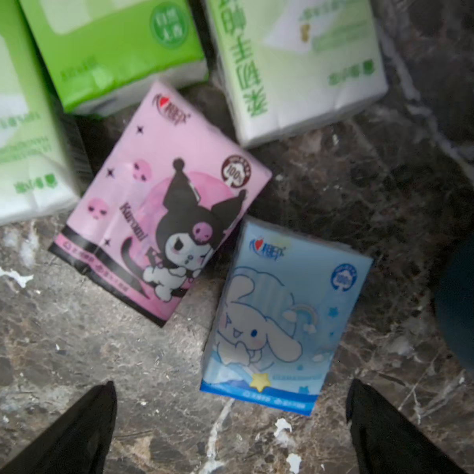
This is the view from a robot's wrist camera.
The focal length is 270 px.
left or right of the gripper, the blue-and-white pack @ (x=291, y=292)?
Right.

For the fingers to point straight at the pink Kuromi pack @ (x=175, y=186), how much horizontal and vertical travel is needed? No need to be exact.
Left by 2 centimetres / up by 6 centimetres.

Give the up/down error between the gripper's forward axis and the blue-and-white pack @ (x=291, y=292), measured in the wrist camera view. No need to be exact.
Up by 3 centimetres.

